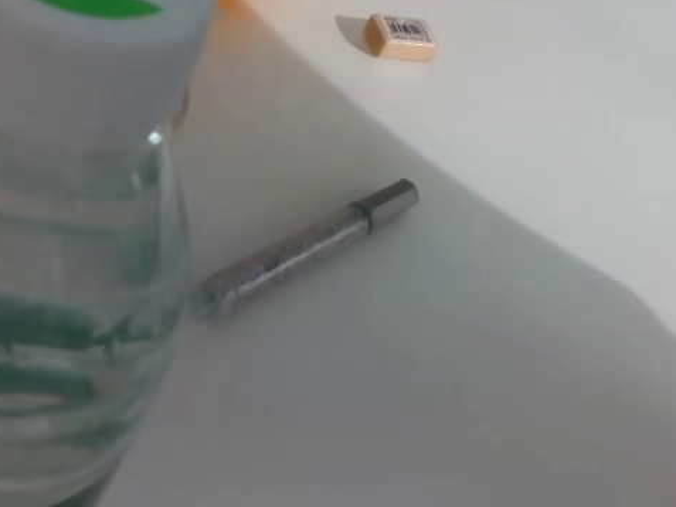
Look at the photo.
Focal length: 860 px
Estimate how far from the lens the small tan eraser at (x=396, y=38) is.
Roughly 0.420 m.
